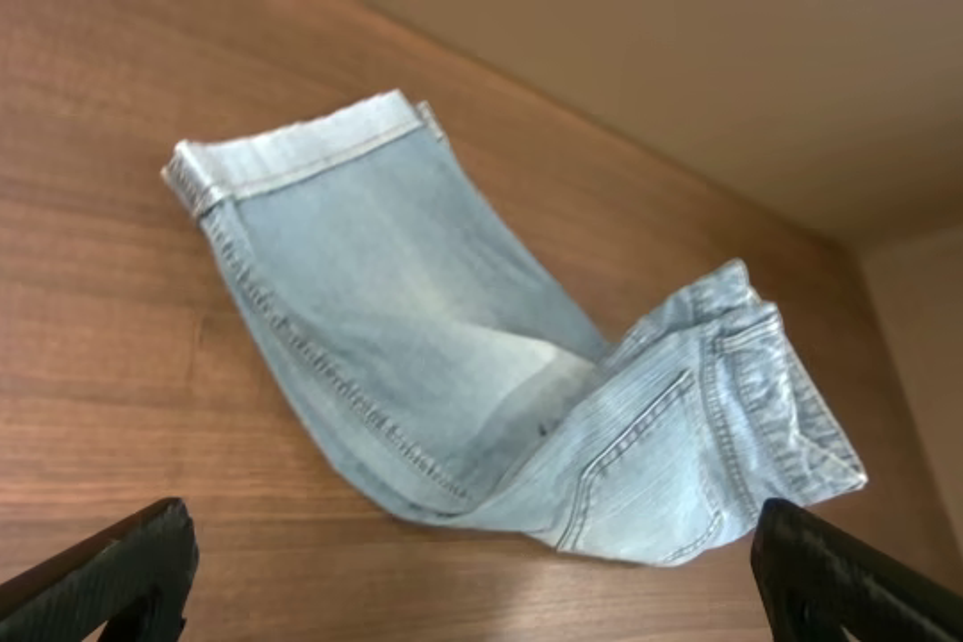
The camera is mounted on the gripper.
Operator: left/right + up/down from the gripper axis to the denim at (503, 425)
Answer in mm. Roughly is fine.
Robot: right by 16 mm; down by 152 mm
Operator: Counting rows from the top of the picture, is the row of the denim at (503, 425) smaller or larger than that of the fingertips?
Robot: smaller
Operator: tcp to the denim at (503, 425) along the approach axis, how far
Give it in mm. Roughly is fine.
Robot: approx. 237 mm
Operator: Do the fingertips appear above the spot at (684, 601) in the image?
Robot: yes
